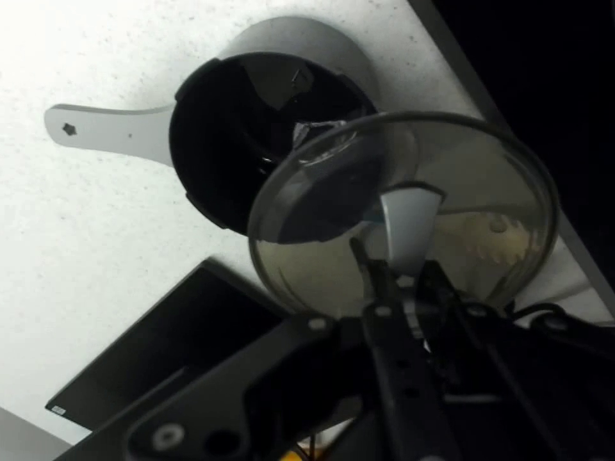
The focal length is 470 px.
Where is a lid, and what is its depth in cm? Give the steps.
Location: (438, 152)
Edges: (249, 221), (557, 203)
Size in the image = √((557 - 249)² + (221 - 203)²) = 309 px
True size ≈ 10.6 cm
Depth = focal length · true size / size in the image = 470 · 10.6 / 309 = 16.1 cm
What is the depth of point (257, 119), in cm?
31.4
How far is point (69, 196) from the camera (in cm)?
37.9
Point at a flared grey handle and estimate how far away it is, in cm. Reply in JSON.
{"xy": [122, 132], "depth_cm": 25.1}
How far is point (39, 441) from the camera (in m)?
0.69
